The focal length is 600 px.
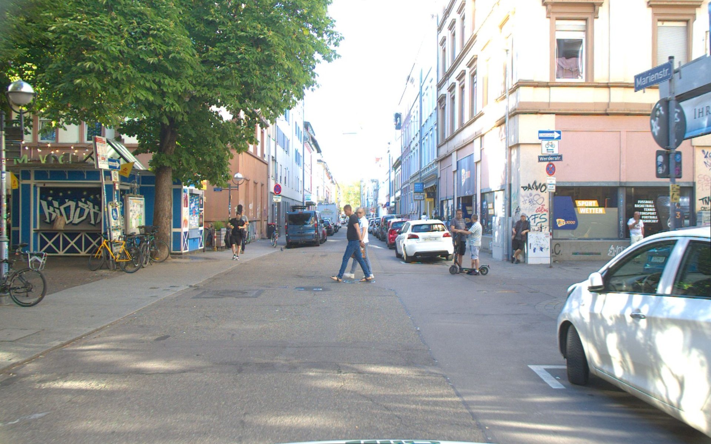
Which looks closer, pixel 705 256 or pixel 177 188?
pixel 705 256

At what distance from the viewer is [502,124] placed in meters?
22.9

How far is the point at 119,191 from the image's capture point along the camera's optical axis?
66.9 ft

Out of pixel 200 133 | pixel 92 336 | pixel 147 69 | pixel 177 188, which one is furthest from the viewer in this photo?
pixel 177 188

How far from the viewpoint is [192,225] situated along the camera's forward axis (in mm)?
23696

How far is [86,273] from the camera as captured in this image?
15.8m

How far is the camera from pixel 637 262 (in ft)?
16.0

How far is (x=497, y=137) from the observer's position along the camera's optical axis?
23.5 m

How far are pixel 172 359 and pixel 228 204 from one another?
2632 centimetres

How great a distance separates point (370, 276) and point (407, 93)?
4986 centimetres

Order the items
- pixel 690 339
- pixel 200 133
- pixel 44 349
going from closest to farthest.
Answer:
pixel 690 339 → pixel 44 349 → pixel 200 133

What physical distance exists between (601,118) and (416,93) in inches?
1367

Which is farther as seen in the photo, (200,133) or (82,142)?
(82,142)

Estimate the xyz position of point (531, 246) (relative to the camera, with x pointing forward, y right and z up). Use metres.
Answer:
(20.24, 5.77, -0.90)

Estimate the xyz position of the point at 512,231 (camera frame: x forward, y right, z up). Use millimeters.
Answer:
(21251, 5363, -441)

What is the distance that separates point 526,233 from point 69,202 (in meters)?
15.5

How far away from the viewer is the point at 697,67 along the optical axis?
7337 millimetres

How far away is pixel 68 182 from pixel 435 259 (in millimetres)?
13165

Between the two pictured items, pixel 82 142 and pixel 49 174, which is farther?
pixel 82 142

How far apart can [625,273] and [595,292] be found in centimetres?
52

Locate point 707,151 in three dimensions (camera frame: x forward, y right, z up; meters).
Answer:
(20.73, 12.00, 2.22)

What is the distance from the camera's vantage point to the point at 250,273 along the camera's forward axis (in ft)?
53.9

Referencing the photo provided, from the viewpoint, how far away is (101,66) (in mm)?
12675
